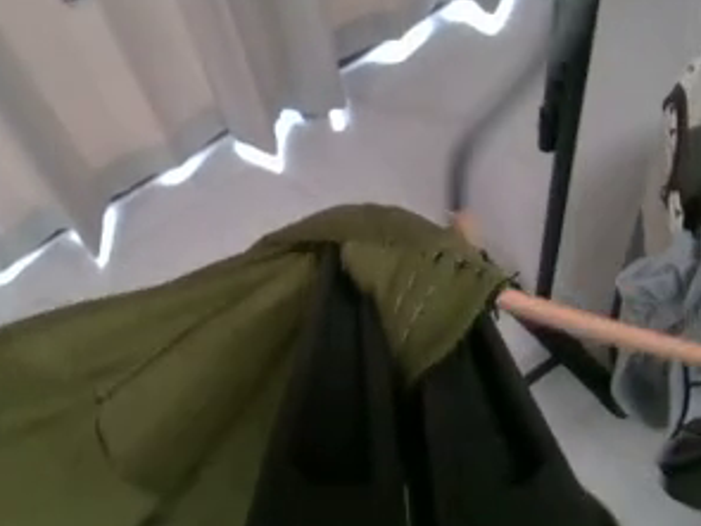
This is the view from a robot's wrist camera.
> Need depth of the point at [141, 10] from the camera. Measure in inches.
~51.4 in
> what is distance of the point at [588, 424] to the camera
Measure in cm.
~120.5 cm
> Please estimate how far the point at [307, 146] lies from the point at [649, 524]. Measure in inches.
~37.0 in
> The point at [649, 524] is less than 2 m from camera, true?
yep
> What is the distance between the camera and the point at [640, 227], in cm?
~102.5 cm
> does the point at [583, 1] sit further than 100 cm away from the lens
nope
